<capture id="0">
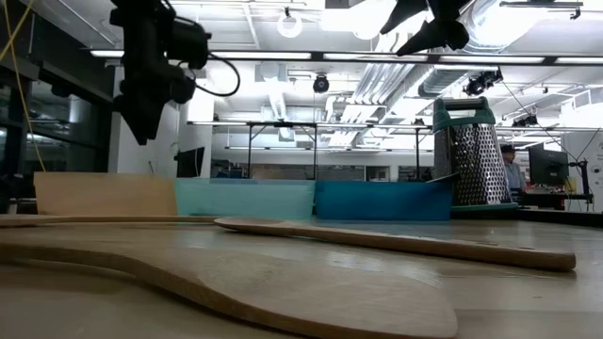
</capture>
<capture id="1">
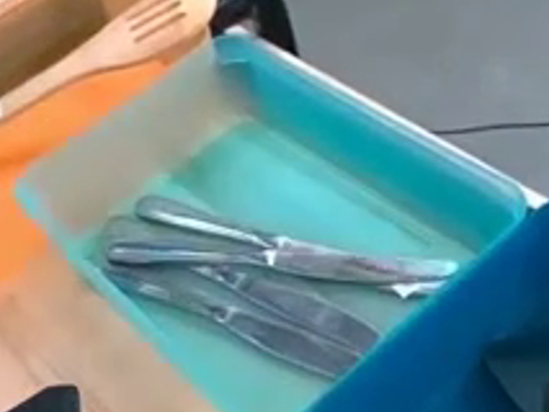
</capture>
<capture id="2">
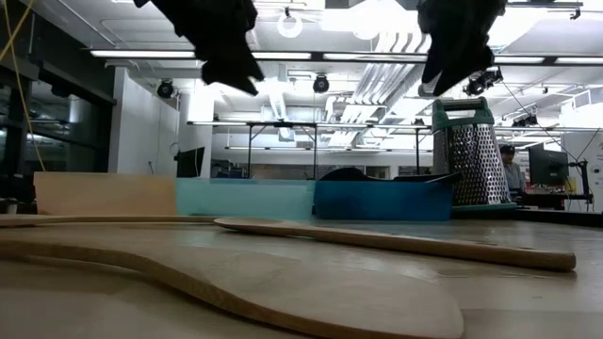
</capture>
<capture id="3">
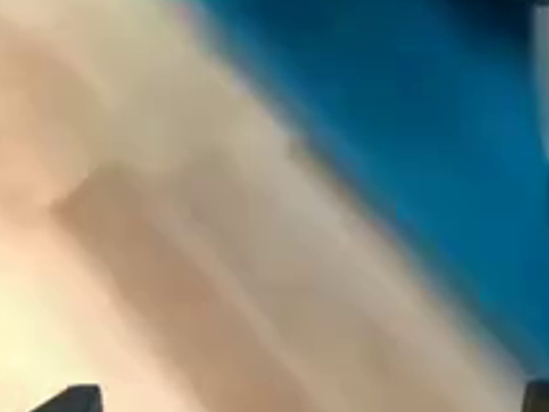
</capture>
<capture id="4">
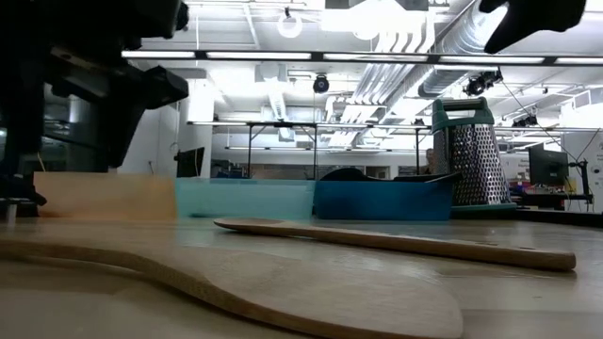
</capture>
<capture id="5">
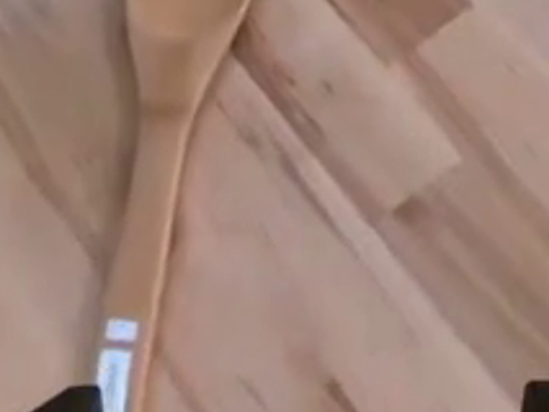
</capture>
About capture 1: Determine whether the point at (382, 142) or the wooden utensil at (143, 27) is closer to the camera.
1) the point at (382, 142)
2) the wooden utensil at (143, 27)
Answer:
1)
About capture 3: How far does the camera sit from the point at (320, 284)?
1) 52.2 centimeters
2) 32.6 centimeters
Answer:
2)
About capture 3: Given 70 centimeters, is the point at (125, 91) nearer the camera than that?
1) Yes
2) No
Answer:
1)
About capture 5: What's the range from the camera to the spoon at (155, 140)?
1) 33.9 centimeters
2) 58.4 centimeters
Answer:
1)
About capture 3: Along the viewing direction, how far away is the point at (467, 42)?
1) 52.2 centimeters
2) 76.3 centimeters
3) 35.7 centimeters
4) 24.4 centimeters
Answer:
3)
